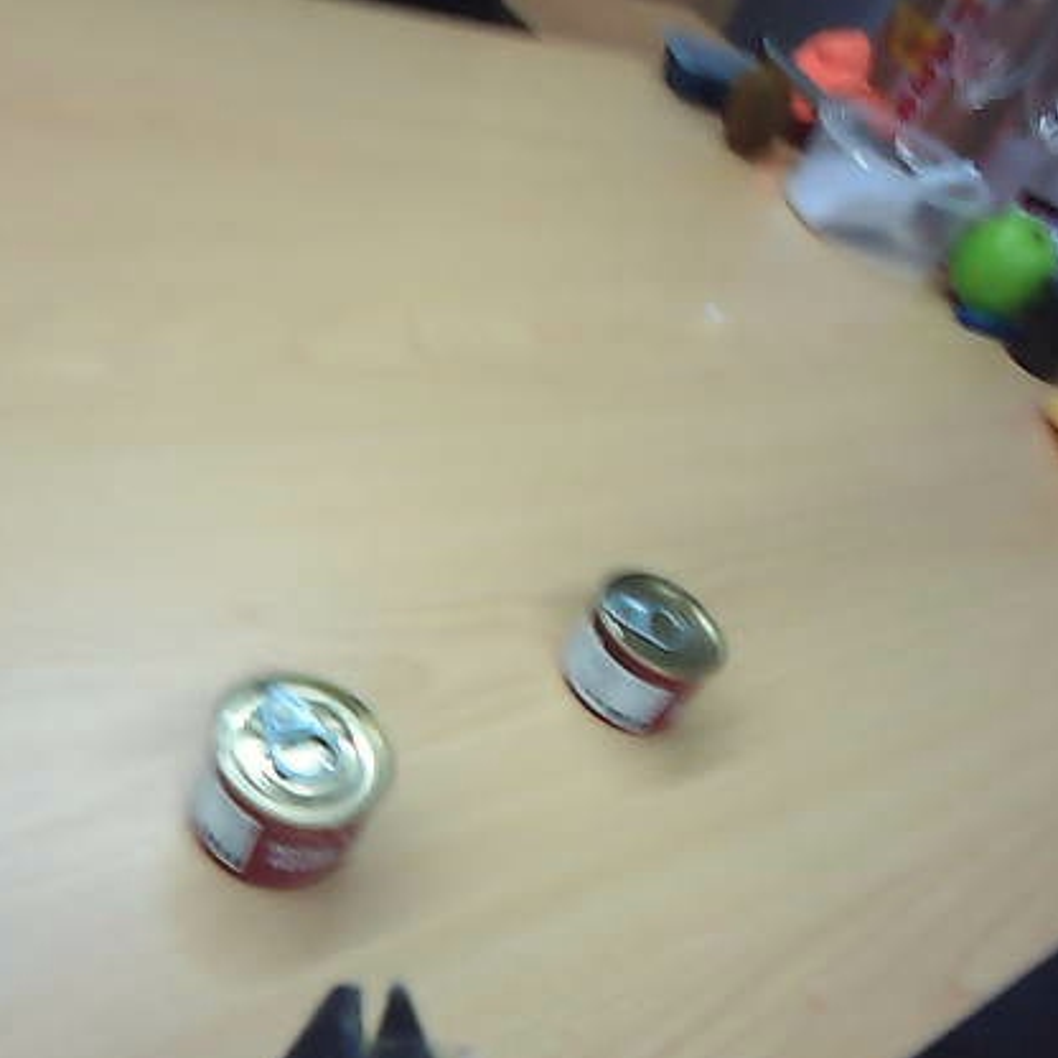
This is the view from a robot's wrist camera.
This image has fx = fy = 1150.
(1) Let's figure out how wide the can at x=298, y=771 is. Reply in plain English.
Solution: The can at x=298, y=771 has a width of 4.7 cm.
